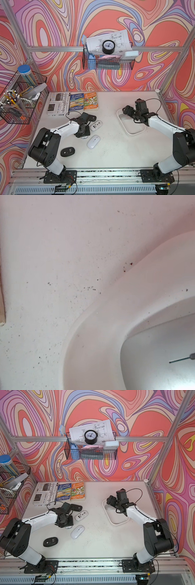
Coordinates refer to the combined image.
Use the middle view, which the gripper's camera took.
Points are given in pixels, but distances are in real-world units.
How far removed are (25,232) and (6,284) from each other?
0.249 ft

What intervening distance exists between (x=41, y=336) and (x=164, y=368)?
0.545ft

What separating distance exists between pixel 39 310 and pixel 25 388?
3.59 inches

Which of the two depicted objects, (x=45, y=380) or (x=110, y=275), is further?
(x=45, y=380)

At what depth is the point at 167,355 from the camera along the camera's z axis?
0.589 feet

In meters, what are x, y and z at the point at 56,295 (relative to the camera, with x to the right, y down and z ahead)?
(-0.049, 0.003, 0.288)

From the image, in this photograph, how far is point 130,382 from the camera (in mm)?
198

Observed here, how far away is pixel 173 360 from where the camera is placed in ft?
0.575

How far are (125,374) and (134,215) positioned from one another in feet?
0.486

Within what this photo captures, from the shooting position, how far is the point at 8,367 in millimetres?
320

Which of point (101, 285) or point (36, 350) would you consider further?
point (36, 350)

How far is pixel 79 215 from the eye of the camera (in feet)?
0.938

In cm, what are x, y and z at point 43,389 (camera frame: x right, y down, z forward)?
(-6.2, 10.5, 27.7)

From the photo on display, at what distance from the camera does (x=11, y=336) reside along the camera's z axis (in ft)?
1.070

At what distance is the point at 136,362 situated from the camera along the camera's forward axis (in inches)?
7.65

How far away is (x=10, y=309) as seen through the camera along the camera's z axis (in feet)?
1.106

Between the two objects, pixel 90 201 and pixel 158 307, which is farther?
pixel 90 201
